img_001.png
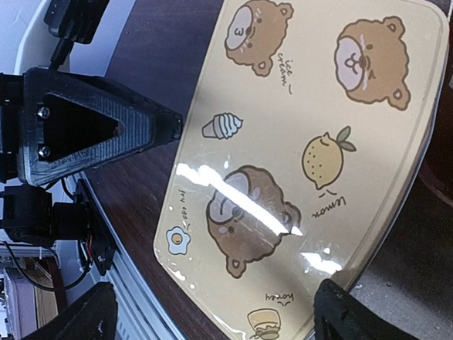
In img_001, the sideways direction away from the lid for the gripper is left.
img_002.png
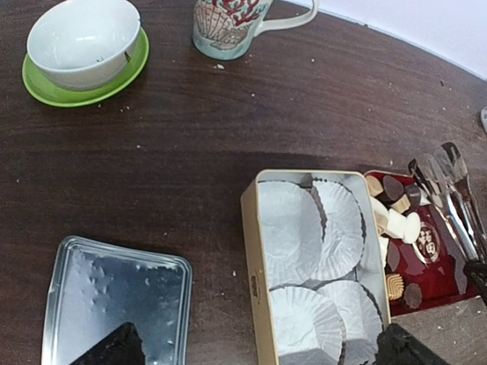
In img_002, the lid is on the left.
